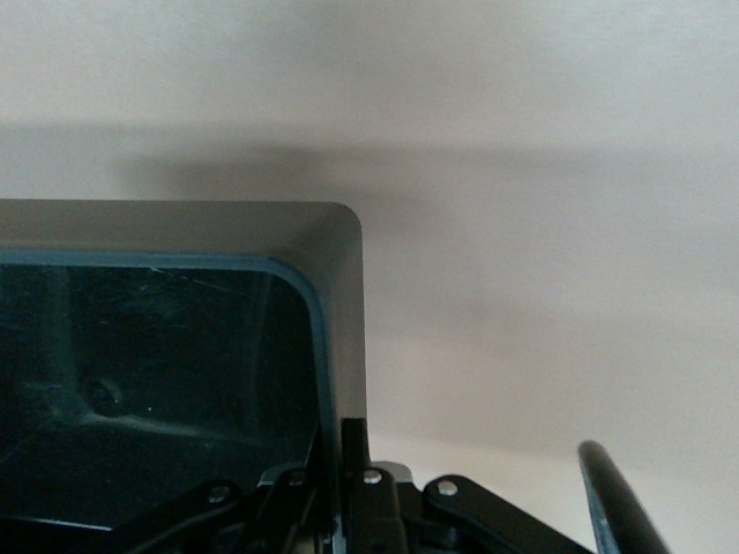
From the camera, pixel <319, 311> is more distant than pixel <284, 524> by 2.6 cm.
The difference in camera distance, pixel <559, 495> minus pixel <111, 500>, is 13.4 cm.
Comparing pixel <49, 22> with pixel <320, 328>, the object at greater depth is pixel <49, 22>.
Judging by eye, pixel <673, 468> is 37.2 cm from the camera.
